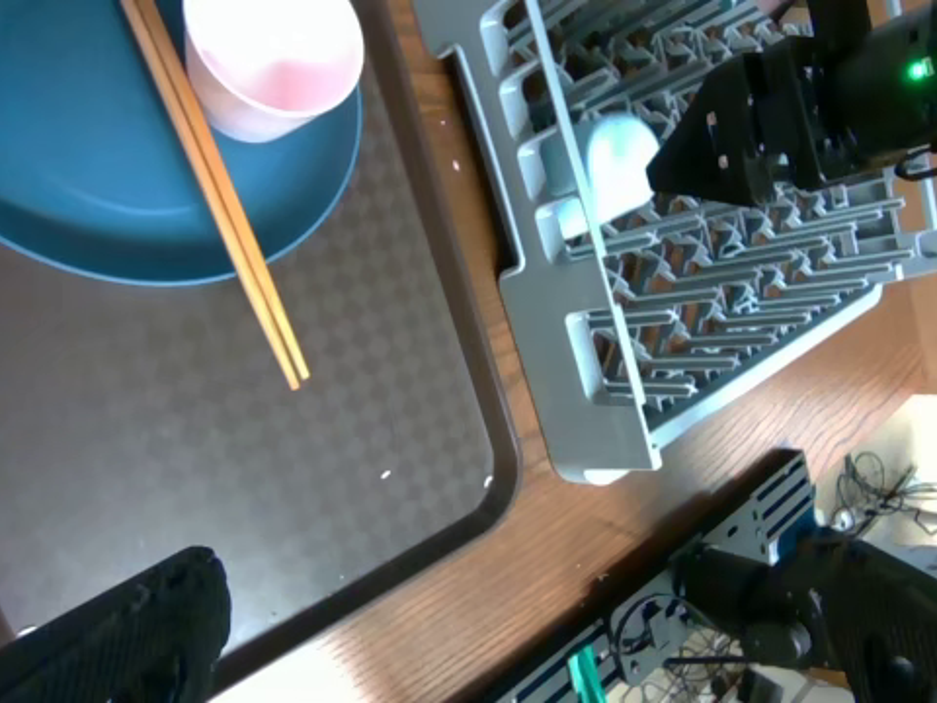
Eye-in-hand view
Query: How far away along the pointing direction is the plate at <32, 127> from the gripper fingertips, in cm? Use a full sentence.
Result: Only counting the approach direction, the plate at <32, 127> is forward of the fingertip plane by 24.2 cm.
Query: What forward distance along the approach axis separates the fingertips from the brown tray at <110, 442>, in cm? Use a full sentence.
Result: The brown tray at <110, 442> lies ahead of the gripper tips, along the gripper axis, by 19.0 cm.
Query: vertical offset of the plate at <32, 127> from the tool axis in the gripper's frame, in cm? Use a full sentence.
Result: The up/down move of the end effector in its own frame that lines it up with the plate at <32, 127> is 3.7 cm up.
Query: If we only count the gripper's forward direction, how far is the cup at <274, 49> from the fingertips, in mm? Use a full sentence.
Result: Moving straight along its axis, the tool tip reaches the level of the cup at <274, 49> after 254 mm.
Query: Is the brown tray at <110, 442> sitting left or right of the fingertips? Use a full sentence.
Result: Relative to the gripper, the brown tray at <110, 442> is on the left.
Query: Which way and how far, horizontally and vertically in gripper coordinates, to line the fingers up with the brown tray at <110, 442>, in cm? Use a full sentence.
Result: Aligning the claw with the brown tray at <110, 442> in the gripper's frame takes 20.4 cm left and 10.6 cm down.
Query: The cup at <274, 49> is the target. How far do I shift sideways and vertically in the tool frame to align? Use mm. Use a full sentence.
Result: In the end effector's frame, pointing the fingers straight at the cup at <274, 49> calls for a shift of 114 mm left and 70 mm up.
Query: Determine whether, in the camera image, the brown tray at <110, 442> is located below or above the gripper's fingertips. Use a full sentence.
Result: The brown tray at <110, 442> appears above the gripper's fingertips in the camera image.
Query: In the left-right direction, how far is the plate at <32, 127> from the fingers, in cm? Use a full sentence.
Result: Measured sideways from the fingers, the position of the plate at <32, 127> is 23.1 cm left.
